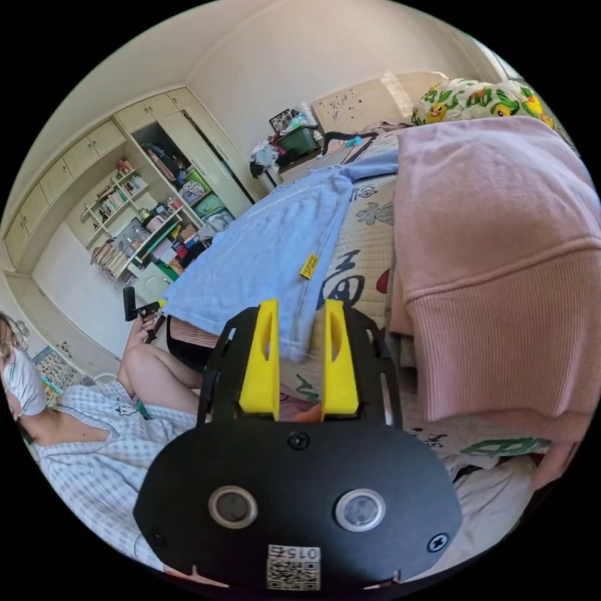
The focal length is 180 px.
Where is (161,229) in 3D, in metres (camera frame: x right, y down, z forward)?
(-1.995, -1.091, 1.934)

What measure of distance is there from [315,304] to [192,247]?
9.730 ft

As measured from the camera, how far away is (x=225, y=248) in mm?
569

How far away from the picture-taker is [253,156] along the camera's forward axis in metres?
1.990

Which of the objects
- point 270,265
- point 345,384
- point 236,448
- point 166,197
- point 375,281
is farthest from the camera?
point 166,197

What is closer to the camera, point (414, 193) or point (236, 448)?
point (236, 448)

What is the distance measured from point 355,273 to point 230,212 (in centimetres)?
323.9

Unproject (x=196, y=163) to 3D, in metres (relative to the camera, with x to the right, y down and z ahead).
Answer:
(-1.694, -2.307, 2.025)

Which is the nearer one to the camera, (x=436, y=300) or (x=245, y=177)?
(x=436, y=300)

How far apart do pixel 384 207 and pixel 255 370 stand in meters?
0.369

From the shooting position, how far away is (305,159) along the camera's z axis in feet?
5.848

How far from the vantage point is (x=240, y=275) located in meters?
0.375

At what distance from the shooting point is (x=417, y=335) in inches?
5.12

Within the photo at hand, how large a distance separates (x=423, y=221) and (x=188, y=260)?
330.9 cm

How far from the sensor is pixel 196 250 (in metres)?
2.512

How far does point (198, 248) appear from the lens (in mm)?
2463

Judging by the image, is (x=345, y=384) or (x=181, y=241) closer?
(x=345, y=384)

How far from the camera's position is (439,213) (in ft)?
0.411

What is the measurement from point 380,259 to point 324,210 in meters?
0.228

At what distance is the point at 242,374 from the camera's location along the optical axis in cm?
7.1

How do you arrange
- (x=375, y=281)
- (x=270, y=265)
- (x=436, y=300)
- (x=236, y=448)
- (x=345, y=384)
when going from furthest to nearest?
(x=270, y=265) > (x=375, y=281) > (x=436, y=300) > (x=345, y=384) > (x=236, y=448)

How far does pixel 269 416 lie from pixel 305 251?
29.6cm

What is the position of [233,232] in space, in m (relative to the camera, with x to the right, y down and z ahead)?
(-0.270, -0.291, 0.643)
